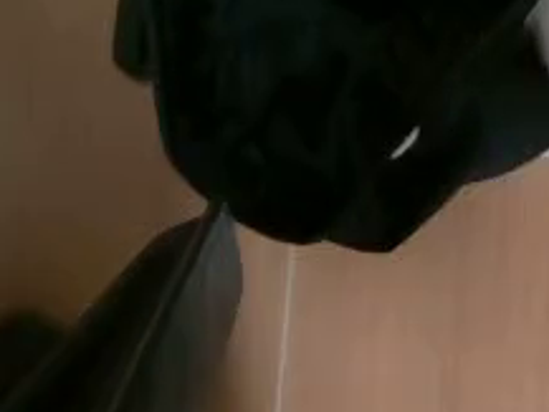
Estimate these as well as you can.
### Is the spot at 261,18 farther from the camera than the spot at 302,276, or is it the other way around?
The spot at 302,276, by depth.

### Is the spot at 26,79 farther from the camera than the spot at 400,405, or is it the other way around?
The spot at 26,79, by depth.

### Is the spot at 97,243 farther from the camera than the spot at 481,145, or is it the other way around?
The spot at 97,243, by depth.

